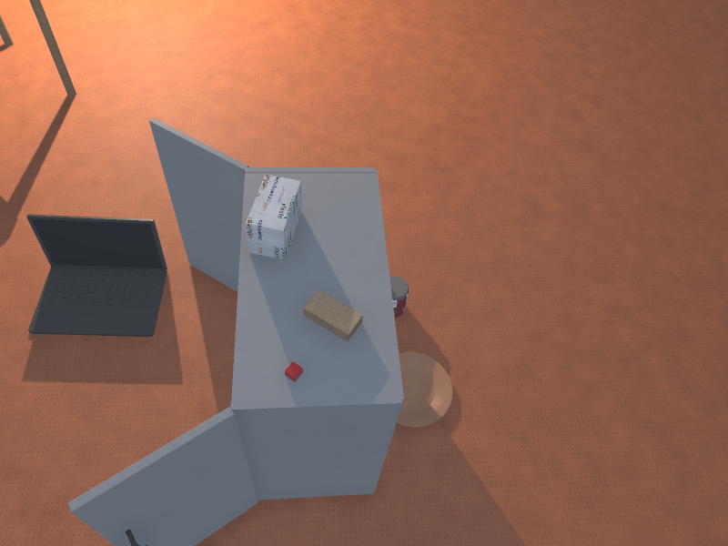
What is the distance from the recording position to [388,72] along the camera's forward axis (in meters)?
2.188

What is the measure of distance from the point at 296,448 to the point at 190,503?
207 mm

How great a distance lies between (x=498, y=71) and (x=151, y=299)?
150.7cm

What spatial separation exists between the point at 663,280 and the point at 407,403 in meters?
0.862

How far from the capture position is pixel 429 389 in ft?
4.817

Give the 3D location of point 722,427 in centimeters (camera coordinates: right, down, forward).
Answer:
(88.2, 38.0, 147.1)

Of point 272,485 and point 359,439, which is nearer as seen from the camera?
point 359,439

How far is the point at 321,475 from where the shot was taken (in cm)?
118.0

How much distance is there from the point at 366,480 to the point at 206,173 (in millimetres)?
721

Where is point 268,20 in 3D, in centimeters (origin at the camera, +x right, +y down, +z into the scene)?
(-36.9, -98.1, 232.0)

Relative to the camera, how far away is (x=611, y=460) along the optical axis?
1402 mm

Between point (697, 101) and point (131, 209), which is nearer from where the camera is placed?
point (131, 209)

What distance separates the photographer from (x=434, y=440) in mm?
1397

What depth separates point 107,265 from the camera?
1583mm

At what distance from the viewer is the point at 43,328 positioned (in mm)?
1478

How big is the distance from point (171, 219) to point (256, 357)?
0.918m

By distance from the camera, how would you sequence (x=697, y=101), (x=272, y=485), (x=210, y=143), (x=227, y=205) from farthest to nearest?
(x=697, y=101) → (x=210, y=143) → (x=227, y=205) → (x=272, y=485)

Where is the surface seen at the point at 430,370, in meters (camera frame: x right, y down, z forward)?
(0.167, 0.244, 1.490)

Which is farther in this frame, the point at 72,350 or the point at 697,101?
the point at 697,101

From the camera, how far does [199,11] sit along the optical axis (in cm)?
232.2

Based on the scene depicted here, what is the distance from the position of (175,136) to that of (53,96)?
3.457 ft

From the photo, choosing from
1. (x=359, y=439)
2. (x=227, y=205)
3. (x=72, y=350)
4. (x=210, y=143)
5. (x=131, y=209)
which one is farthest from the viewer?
(x=210, y=143)

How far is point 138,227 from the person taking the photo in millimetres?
1480
